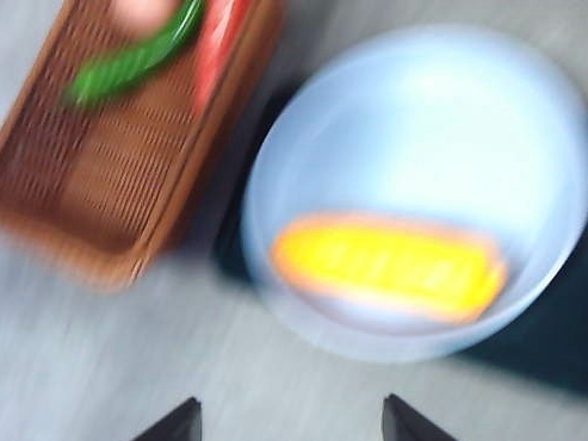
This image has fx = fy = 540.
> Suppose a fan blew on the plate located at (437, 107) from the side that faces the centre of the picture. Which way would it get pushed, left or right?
Right
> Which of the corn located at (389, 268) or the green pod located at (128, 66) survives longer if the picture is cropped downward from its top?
The corn
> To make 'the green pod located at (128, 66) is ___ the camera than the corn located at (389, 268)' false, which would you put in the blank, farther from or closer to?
Closer to
